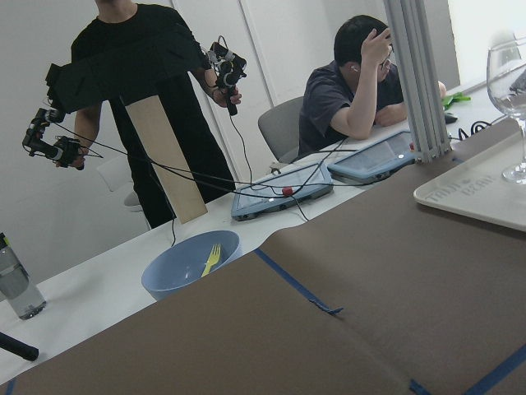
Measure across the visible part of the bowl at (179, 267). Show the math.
True size ≈ 19.6 cm
Edges: (143, 285), (237, 234)
Size in pixels = √((237 - 143)² + (285 - 234)²) = 107 px
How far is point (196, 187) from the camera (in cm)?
118.6
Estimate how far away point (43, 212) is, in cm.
217.4
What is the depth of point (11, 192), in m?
2.090
